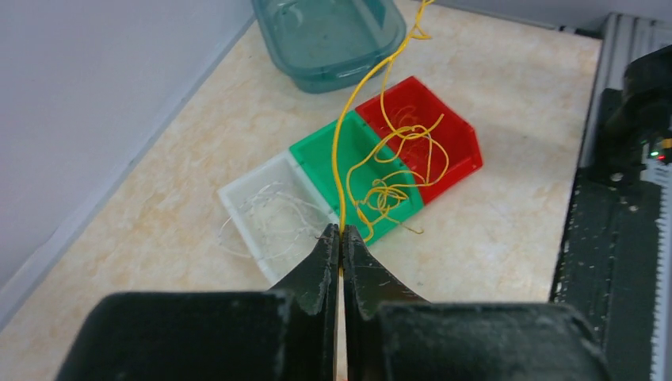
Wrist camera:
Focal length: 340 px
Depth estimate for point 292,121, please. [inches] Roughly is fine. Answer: 25
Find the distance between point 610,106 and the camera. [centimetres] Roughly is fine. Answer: 58
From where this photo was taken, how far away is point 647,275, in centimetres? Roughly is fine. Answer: 46
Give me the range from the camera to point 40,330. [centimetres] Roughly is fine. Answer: 50
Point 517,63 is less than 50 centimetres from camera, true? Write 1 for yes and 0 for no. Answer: 0
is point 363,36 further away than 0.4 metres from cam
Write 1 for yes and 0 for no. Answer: 1
